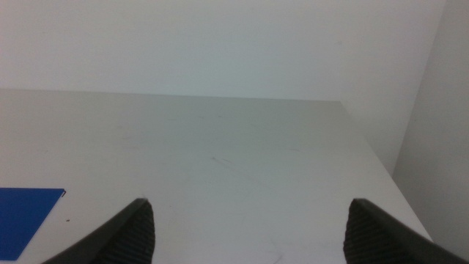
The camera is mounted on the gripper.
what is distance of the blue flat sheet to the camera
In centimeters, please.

35 cm.

